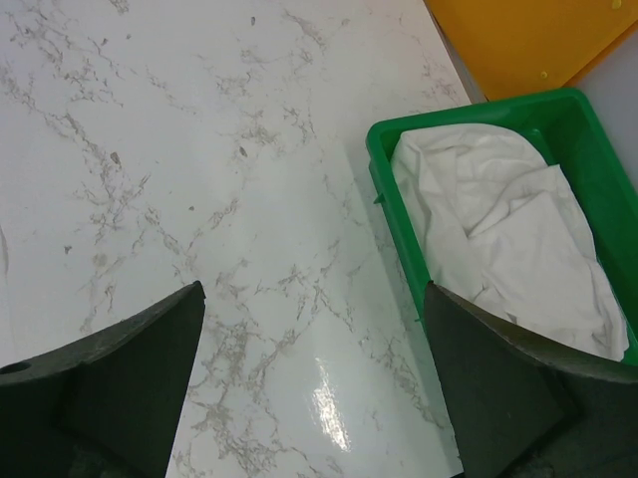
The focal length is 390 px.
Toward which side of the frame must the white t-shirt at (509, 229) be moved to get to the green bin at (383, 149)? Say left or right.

left

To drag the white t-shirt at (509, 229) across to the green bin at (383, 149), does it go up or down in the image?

up

